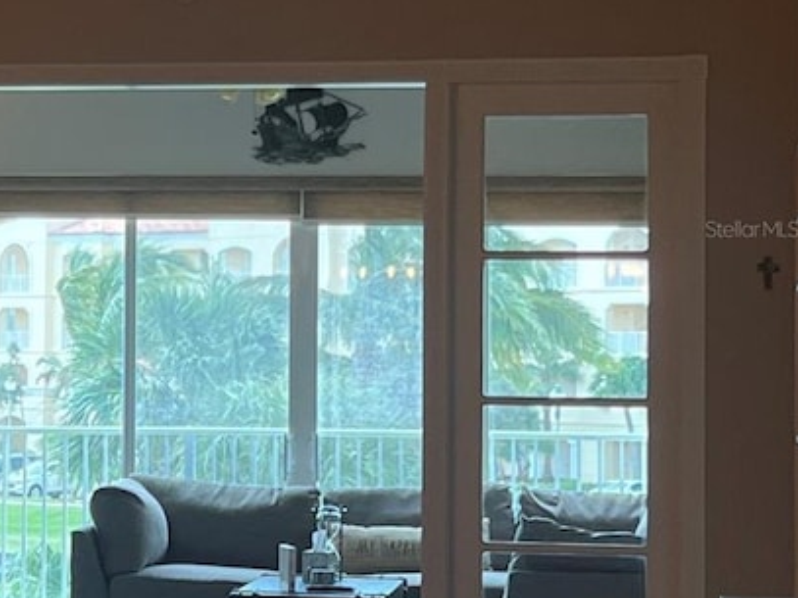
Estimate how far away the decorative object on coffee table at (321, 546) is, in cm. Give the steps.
Opposite edges: (321, 492), (318, 588)
Actual size ≈ 38.1 cm
Size in the image = √((321 - 318)² + (588 - 492)²) = 96 px
Focal length ≈ 2010 px
Distance = focal length · actual size / size in the image = 2010 · 38.1 / 96 = 797.7 cm
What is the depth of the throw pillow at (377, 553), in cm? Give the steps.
Opposite edges: (341, 550), (421, 550)
Actual size ≈ 35.5 cm
Size in the image = 421 - 341 = 80 px
Distance = focal length · actual size / size in the image = 2010 · 35.5 / 80 = 891.9 cm
